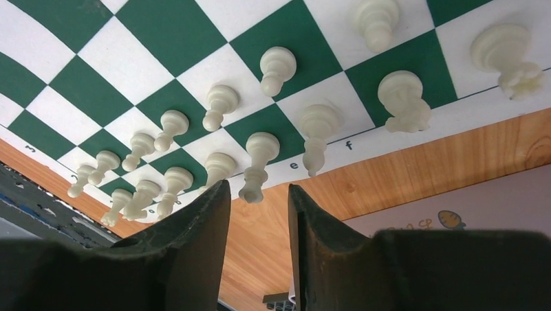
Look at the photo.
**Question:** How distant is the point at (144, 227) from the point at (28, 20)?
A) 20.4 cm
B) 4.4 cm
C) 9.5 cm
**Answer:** A

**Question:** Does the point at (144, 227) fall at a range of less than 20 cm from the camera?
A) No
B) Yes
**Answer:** A

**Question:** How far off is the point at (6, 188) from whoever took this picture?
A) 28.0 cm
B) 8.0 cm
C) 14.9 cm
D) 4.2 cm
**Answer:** A

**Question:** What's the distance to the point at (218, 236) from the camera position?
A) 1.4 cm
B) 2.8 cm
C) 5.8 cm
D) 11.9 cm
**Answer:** D

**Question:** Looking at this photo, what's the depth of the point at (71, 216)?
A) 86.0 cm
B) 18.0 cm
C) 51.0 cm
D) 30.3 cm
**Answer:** D

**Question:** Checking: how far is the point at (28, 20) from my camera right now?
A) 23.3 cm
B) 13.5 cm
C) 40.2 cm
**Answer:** B

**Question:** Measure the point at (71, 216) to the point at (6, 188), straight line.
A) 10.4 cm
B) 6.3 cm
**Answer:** B

